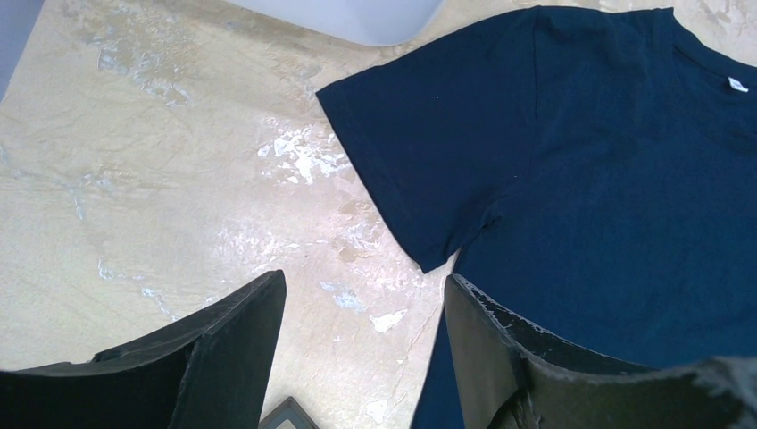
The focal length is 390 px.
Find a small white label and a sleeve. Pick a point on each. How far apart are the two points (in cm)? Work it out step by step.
Small white label: at (734, 82), depth: about 38.5 cm
Sleeve: at (432, 116), depth: about 33.3 cm
Gap in the image plane: about 31.6 cm
Depth gap = 38.5 - 33.3 = 5.2 cm
Distance = sqrt(gap in the image plane^2 + depth gap^2) = sqrt(31.6^2 + 5.2^2) = 32.0 cm
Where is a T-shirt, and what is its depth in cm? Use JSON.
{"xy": [547, 138], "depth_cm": 34.7}
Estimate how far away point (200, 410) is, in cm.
7.9
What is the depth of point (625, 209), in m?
0.356
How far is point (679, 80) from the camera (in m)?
0.376
